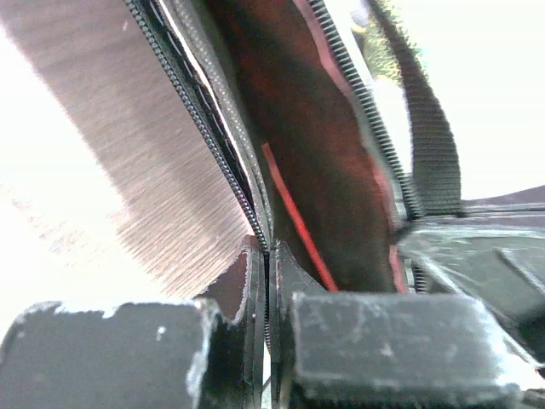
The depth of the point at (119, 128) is 21.4 cm.
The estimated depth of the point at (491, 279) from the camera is 12.6 cm.
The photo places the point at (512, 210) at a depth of 12.2 cm.
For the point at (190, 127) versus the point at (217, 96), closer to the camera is the point at (217, 96).
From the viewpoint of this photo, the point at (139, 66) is 22.4 cm away.
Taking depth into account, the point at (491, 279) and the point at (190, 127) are 20.9 cm apart.
